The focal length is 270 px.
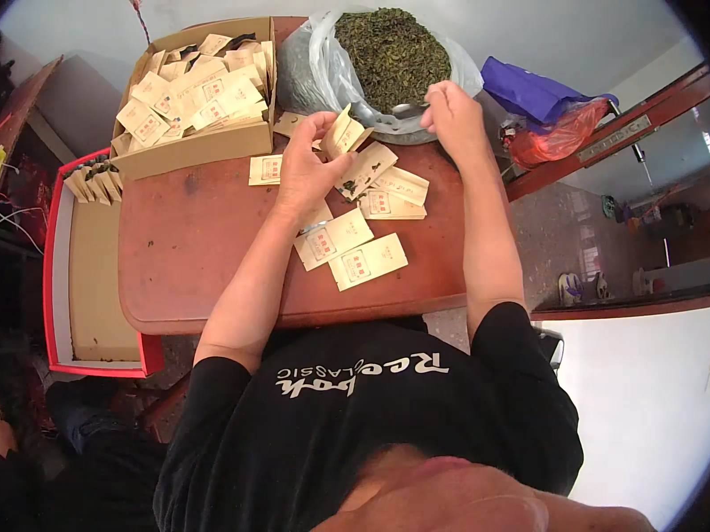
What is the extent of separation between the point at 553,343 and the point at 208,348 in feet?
5.09

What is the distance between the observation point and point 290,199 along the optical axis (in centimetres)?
31.4

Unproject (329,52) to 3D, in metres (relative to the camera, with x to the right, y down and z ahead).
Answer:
(-0.032, -0.326, 0.320)

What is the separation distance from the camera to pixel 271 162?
1.298ft

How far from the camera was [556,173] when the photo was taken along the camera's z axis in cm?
54.2

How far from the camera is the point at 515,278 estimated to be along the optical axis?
0.33 metres

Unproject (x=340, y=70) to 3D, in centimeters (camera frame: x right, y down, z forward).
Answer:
(-1.7, -28.5, 32.3)

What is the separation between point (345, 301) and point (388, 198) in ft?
0.58

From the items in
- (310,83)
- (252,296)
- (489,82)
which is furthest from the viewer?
(489,82)

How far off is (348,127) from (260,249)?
18.4 cm

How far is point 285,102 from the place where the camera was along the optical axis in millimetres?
401

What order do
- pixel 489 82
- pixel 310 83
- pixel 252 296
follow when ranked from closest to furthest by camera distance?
pixel 252 296 < pixel 310 83 < pixel 489 82

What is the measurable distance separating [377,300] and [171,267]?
0.33 m

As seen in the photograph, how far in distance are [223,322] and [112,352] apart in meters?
0.49

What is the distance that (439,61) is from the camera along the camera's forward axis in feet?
1.15

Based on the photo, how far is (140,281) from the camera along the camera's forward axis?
1.110 ft

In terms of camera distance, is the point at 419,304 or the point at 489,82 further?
the point at 489,82

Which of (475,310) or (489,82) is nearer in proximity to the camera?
(475,310)

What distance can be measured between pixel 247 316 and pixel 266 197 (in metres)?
0.18

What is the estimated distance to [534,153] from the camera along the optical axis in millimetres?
502

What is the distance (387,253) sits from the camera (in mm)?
409

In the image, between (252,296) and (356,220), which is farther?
(356,220)

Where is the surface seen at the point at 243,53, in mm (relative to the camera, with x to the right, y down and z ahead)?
(-188, -373, 339)
